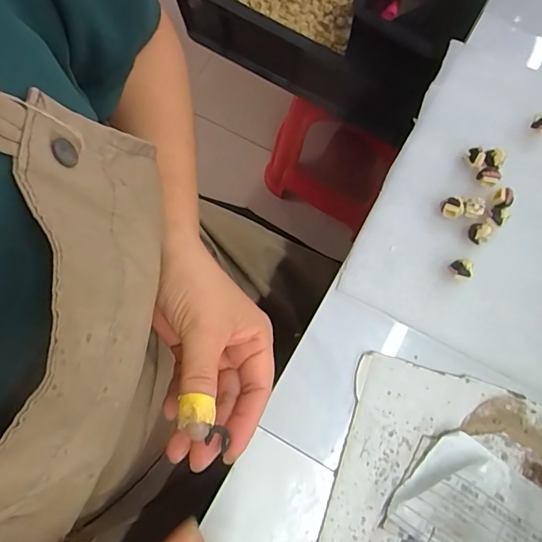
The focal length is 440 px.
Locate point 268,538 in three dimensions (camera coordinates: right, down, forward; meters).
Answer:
(-0.001, 0.172, 0.285)

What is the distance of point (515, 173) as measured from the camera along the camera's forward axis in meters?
0.350

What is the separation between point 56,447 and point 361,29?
51.4 centimetres

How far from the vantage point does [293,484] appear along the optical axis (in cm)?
29.5

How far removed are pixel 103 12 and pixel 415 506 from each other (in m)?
0.342

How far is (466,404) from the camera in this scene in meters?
0.310

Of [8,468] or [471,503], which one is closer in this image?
[8,468]

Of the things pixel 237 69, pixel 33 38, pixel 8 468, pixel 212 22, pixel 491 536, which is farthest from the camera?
pixel 237 69

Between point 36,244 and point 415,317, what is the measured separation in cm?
24.9

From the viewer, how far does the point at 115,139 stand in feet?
0.739

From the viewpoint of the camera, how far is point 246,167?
123.6 centimetres

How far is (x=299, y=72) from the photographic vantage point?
66.8 centimetres

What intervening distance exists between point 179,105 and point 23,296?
0.644ft

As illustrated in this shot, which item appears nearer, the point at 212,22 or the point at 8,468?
the point at 8,468

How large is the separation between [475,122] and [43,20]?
0.315 metres

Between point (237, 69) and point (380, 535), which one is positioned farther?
point (237, 69)

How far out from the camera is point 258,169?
1.223m

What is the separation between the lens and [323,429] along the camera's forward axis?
305 millimetres

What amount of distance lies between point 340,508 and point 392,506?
3.3 centimetres

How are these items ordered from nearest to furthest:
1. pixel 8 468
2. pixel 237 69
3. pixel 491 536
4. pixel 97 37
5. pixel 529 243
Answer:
pixel 8 468 → pixel 97 37 → pixel 491 536 → pixel 529 243 → pixel 237 69

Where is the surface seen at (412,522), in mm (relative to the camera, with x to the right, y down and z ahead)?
(89, 159, 279)

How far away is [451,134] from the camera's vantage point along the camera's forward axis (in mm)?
359

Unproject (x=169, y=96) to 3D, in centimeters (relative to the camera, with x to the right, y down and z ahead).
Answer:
(-7.6, -13.0, 33.0)
